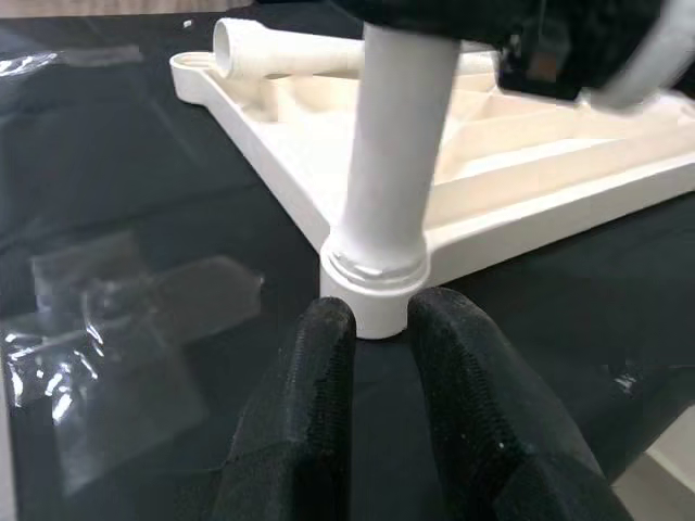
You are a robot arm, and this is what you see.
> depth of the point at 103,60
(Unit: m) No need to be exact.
I'd say 0.48 meters.
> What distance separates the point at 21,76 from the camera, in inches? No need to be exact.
Roughly 17 inches.
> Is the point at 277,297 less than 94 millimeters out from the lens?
Nope.
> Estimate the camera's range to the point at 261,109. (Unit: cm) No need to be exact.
The camera is 38 centimeters from the point at 261,109.
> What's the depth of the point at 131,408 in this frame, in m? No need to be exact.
Roughly 0.18 meters.
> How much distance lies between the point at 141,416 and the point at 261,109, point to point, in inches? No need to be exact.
Around 11 inches, point to point.
